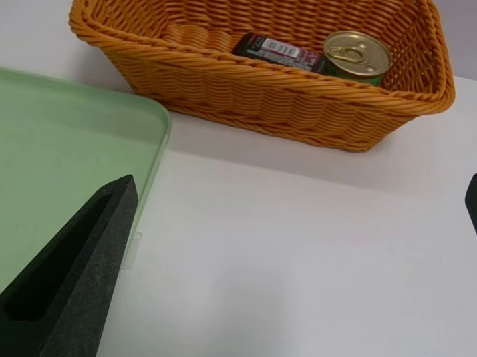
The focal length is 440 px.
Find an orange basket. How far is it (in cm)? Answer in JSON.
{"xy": [166, 15], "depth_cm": 44.4}
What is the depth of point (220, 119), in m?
0.383
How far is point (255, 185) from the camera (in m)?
0.354
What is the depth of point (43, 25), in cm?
43.6
